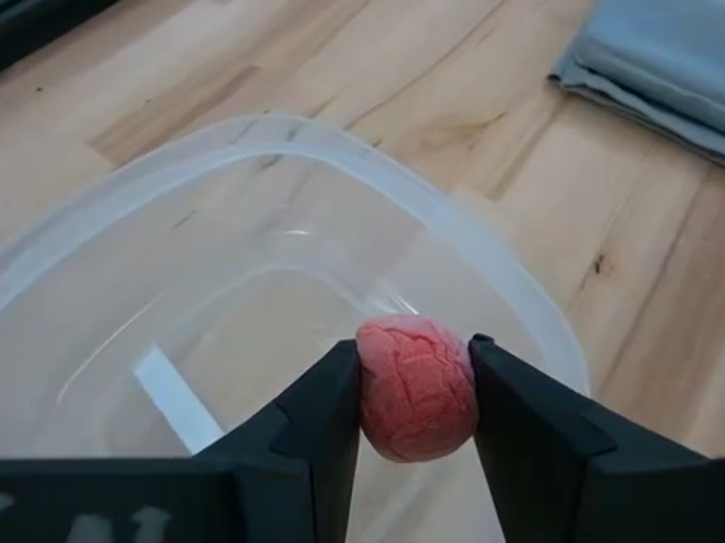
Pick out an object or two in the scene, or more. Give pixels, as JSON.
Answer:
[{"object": "clear tub", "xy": [58, 258]}]

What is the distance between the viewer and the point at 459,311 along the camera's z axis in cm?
19.9

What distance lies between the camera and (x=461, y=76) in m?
0.269

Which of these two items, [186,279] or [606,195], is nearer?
[186,279]

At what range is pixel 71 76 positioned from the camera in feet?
0.840

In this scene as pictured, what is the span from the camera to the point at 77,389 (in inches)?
6.82

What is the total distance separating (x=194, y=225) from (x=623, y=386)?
7.32 inches

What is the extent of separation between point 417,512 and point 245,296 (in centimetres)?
10.2

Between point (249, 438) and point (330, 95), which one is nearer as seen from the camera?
point (249, 438)

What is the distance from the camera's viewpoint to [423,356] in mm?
93

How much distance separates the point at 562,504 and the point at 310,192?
0.183 meters

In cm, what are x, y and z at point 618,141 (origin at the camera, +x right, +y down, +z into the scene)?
(13.2, -6.7, 25.0)

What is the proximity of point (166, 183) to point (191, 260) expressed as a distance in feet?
0.118

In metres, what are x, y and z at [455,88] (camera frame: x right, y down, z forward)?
(0.050, -0.099, 0.264)

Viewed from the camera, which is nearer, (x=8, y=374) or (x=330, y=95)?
(x=8, y=374)

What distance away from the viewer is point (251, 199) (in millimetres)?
221

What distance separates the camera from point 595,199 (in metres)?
0.231

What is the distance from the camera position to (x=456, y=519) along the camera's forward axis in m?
0.163
